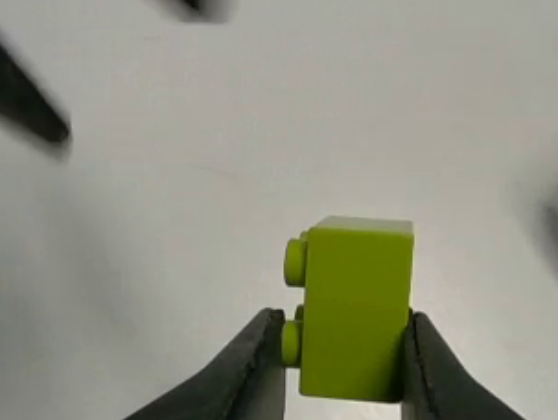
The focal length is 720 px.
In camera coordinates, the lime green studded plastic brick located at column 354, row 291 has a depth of 137 millimeters.
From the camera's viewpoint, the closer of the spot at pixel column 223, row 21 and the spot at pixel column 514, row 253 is the spot at pixel column 514, row 253.
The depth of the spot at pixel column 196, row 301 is 370 millimeters.
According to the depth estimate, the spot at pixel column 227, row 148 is 406 millimeters from the camera.
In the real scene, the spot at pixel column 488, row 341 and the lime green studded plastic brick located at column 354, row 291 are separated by 243 millimeters, point to point.
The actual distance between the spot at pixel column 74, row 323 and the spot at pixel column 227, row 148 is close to 121 millimeters.
